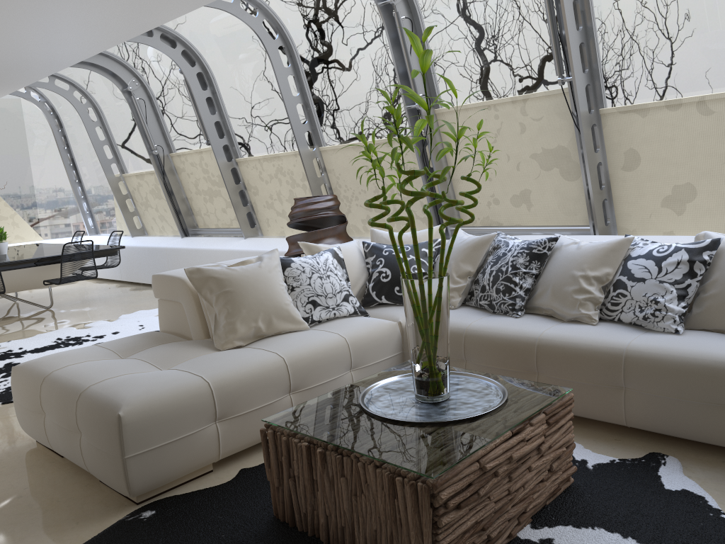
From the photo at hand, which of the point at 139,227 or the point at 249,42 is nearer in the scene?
the point at 249,42

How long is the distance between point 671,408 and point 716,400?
19 centimetres

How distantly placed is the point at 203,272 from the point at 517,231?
2.94 meters

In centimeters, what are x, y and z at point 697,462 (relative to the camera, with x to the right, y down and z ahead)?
(149, 84, 278)

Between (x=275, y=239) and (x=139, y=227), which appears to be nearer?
(x=275, y=239)

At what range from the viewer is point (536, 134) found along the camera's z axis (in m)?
5.06

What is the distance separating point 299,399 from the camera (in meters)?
3.34

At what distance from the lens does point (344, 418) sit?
2471mm

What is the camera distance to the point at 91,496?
2894 millimetres

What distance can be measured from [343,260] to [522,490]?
7.44 feet

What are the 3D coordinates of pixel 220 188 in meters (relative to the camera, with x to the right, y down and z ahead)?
(-1.88, -1.11, 8.33)

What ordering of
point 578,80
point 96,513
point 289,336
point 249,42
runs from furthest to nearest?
point 249,42 > point 578,80 > point 289,336 > point 96,513

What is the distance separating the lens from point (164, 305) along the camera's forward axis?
411 cm

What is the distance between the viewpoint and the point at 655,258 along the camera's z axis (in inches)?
128

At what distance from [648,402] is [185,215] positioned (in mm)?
7362

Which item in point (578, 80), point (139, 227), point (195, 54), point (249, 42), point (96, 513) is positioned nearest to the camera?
point (96, 513)

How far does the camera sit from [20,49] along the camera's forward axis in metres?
6.28

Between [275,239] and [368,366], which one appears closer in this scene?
[368,366]

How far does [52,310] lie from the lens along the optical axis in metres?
8.07

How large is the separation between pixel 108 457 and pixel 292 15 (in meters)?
4.78

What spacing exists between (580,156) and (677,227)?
89 cm

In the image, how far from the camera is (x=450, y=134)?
92.4 inches

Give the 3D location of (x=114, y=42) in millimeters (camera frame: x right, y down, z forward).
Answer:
(-2495, -2303, 6313)
